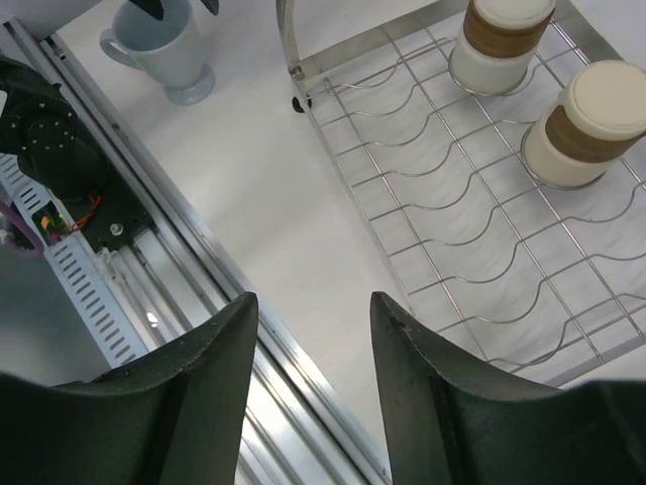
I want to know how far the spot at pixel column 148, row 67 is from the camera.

42 cm

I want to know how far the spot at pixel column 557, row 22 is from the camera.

41 cm

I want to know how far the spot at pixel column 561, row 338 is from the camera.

36 cm

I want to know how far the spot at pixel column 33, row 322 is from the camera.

42 cm

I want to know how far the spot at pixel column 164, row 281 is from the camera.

42 cm

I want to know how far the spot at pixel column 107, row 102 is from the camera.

50 cm

